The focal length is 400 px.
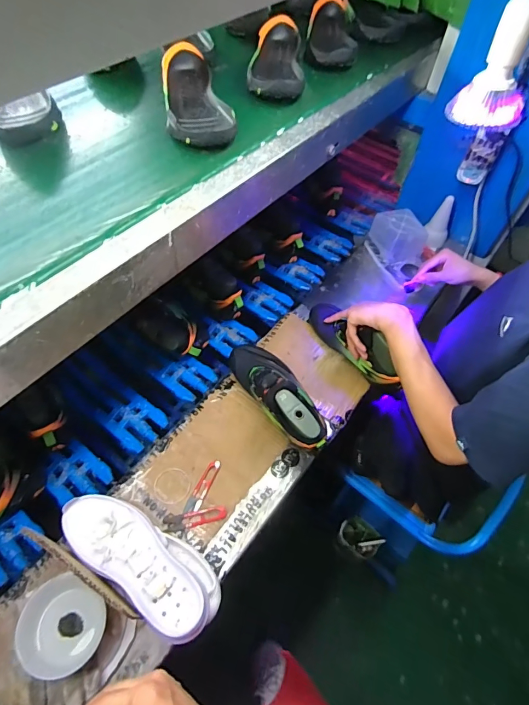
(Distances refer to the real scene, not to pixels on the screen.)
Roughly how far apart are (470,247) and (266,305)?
1.897ft

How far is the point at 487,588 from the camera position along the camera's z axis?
1296 mm

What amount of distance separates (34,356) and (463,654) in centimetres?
140.7

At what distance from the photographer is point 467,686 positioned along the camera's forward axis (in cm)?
111.8

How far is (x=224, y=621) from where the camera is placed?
1301 mm

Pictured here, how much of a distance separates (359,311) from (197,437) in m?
0.379

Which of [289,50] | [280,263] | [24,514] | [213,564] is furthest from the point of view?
[280,263]

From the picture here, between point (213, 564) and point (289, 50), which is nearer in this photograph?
point (213, 564)

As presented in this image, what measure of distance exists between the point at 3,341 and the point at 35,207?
0.222 m

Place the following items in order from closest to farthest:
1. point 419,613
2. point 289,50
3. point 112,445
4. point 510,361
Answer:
point 510,361 → point 289,50 → point 112,445 → point 419,613

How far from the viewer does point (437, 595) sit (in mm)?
1261

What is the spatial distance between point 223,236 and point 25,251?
0.265 metres

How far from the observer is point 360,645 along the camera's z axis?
1177 mm

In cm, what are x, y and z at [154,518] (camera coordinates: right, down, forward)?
(-18.2, 27.6, 66.3)

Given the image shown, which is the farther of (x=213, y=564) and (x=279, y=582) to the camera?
(x=279, y=582)

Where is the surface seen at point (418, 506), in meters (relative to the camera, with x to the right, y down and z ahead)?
(0.347, 0.345, 0.898)

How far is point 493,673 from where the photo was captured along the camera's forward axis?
1.114 m

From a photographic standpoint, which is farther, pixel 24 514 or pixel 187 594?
pixel 24 514

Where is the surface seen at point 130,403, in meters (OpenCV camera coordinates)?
(-0.278, 0.106, 0.829)

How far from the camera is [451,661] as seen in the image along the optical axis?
115.5cm

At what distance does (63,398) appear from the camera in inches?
30.22

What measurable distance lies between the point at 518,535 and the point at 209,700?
1.137 m

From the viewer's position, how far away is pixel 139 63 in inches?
30.50
